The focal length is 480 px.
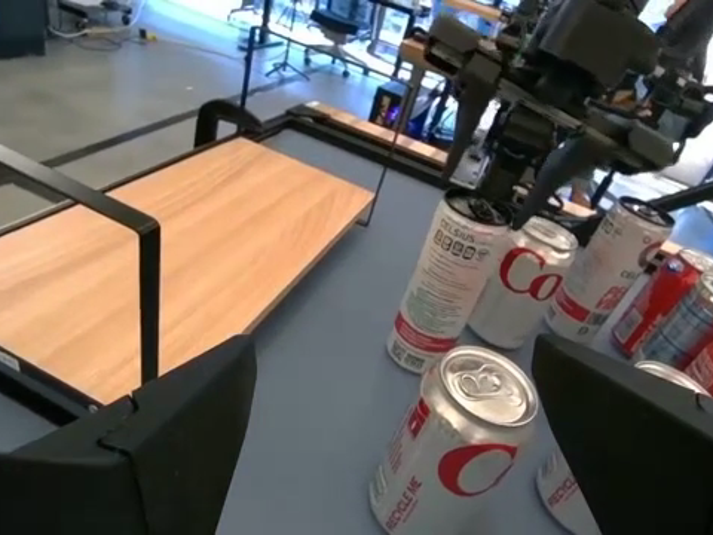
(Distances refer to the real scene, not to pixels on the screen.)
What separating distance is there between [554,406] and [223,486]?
2.60 inches

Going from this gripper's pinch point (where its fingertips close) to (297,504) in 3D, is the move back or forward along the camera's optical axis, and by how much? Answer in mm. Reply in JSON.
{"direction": "forward", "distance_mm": 183}

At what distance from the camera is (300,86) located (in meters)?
3.510

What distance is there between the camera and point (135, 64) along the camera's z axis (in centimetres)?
317.1

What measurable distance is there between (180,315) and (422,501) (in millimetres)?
202

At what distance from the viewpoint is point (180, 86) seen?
9.942 ft

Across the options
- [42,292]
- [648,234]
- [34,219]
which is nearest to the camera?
[42,292]

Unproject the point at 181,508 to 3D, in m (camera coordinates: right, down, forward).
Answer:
(-0.026, 0.036, 0.071)

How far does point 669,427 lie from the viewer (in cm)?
6.7

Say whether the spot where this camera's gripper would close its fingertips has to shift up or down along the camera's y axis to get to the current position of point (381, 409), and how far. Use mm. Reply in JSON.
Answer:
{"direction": "down", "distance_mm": 92}

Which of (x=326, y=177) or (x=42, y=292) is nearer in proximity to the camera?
(x=42, y=292)

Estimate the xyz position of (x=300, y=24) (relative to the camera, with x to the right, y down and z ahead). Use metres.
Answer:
(-0.469, -2.039, 4.025)

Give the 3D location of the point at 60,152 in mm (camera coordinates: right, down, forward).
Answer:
(-1251, -485, 1997)

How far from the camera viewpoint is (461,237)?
0.358m

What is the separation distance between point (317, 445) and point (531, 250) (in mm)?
253

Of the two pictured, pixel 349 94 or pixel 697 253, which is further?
pixel 349 94

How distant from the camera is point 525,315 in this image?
46.2cm

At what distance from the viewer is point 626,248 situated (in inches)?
18.44

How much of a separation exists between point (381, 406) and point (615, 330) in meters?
0.335

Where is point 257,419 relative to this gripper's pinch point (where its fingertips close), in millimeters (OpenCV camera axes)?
(-79, 88, 228)

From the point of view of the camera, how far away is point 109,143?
7.096 ft

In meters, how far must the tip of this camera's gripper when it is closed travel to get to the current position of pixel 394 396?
0.298

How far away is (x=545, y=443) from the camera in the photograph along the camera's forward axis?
0.394m

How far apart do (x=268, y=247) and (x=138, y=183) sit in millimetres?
151

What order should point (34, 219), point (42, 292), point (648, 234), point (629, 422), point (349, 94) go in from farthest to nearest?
point (349, 94) > point (648, 234) > point (34, 219) > point (42, 292) > point (629, 422)

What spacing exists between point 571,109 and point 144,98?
2.887 meters
